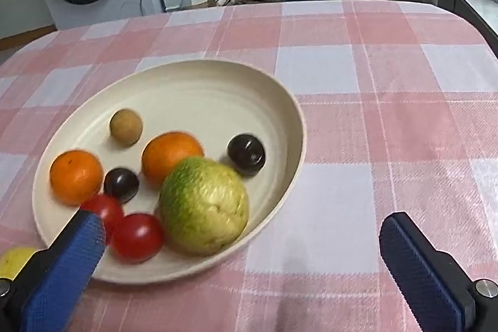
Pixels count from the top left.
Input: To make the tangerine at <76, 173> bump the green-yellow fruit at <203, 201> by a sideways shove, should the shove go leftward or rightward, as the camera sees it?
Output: rightward
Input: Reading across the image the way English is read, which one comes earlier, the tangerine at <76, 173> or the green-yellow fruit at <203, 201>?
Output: the tangerine
